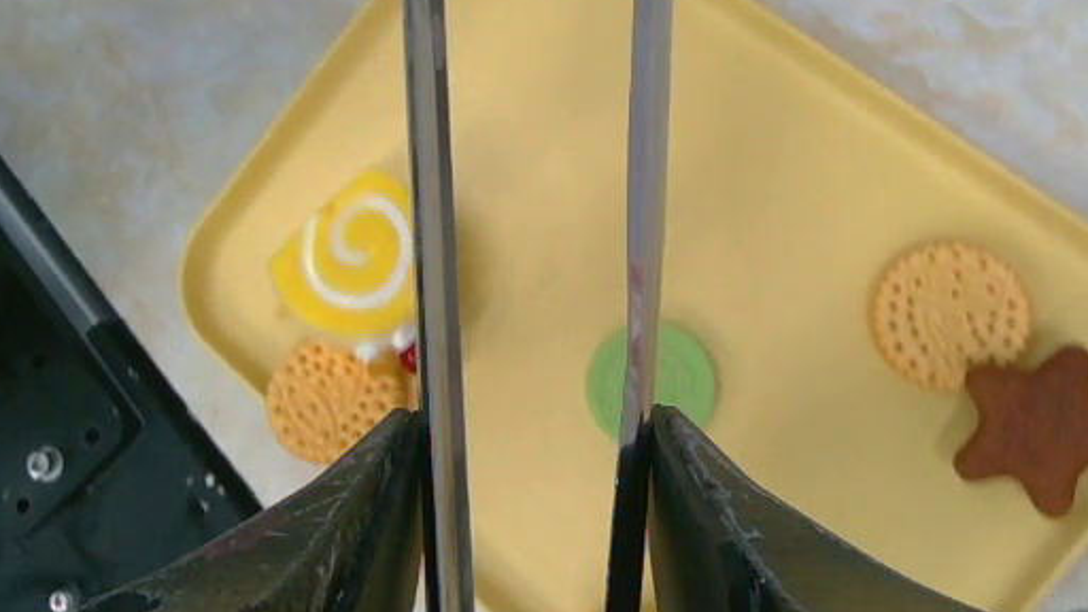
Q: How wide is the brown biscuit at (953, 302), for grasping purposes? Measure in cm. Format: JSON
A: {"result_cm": 4.8}
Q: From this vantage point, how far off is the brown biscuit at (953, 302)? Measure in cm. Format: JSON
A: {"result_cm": 29.0}
